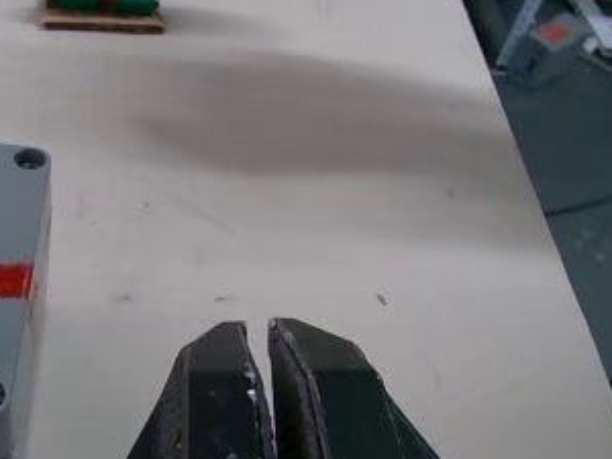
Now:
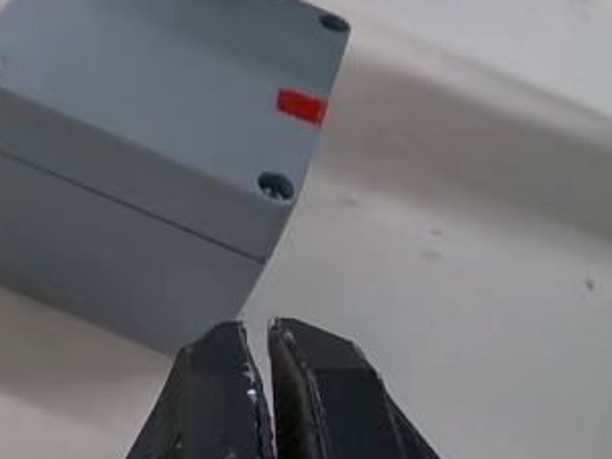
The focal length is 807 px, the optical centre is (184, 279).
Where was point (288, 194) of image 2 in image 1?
[1, 396]
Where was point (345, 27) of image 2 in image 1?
[45, 159]
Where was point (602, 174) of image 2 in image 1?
[375, 173]
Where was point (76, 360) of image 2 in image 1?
out of view
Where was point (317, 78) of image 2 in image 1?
[18, 238]
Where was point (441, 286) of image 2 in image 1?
hidden
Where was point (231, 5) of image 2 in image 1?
out of view
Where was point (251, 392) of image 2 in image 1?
on the gripper
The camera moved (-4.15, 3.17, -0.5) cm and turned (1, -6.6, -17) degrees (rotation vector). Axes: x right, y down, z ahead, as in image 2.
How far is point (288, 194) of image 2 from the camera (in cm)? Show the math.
Same point in image 1: (1, 396)
Lens distortion: small
Corrected for the turn = (1, 396) rotated by (-1, 6.6, 17) degrees = (68, 364)
Parallax in x = 68 - 288 = -220 px
Pixels from centre = 68 - 184 = -116 px
Depth = (focal length * move right - pixels from centre * move ahead) / parallax = (807 * (-4.15) - (-116) * (-0.5)) / (-220) = (-3349.05 - 58) / (-220) = -3407.05 / (-220) = 15.5 cm
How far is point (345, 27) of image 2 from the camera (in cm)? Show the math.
Same point in image 1: (45, 159)
Lens distortion: small
Corrected for the turn = (45, 159) rotated by (-1, 6.6, 17) degrees = (177, 153)
Parallax in x = 177 - 345 = -168 px
Pixels from centre = 177 - 184 = -7 px
Depth = (focal length * move right - pixels from centre * move ahead) / parallax = (807 * (-4.15) - (-7) * (-0.5)) / (-168) = (-3349.05 - 3.5) / (-168) = -3352.55 / (-168) = 20.0 cm
